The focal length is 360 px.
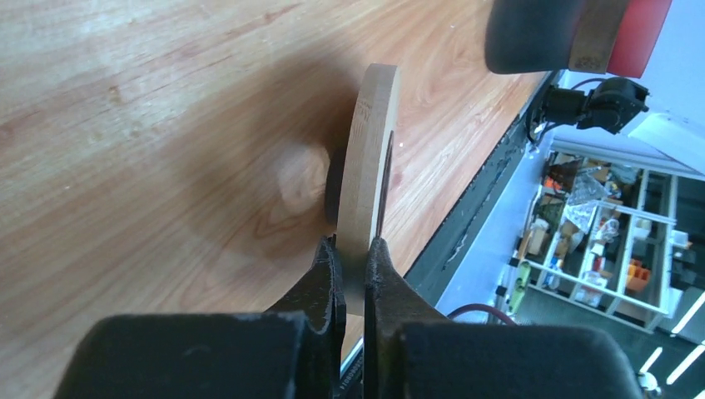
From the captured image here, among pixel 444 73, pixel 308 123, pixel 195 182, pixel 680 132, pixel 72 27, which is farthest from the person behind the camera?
pixel 680 132

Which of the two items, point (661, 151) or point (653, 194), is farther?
point (653, 194)

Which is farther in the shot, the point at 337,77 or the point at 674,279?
the point at 674,279

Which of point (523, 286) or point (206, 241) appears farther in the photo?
point (523, 286)

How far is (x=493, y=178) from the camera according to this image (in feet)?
1.724

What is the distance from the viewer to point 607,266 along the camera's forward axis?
4405 mm

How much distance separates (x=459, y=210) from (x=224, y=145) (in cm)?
34.3

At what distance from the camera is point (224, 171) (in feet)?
0.474

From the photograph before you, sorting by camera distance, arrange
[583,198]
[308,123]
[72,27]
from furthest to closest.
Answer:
[583,198] > [308,123] > [72,27]

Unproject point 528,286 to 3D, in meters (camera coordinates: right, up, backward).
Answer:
(2.281, -1.135, -4.600)

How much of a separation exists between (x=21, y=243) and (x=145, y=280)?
39 millimetres

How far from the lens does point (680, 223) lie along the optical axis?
4118 mm

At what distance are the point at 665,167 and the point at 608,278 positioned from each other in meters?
4.285

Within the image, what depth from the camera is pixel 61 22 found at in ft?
0.300

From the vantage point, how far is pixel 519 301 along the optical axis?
162.62 inches

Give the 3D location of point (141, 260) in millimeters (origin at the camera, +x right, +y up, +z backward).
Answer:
(-74, -21, -127)

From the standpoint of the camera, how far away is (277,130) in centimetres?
16.1

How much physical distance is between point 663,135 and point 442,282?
17.82 inches

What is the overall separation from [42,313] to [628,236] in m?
5.529

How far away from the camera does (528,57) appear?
33.8cm

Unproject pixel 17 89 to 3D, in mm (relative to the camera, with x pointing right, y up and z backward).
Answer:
(-81, 27, -88)

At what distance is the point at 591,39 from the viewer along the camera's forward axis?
0.978 ft

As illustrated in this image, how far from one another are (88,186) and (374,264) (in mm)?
88
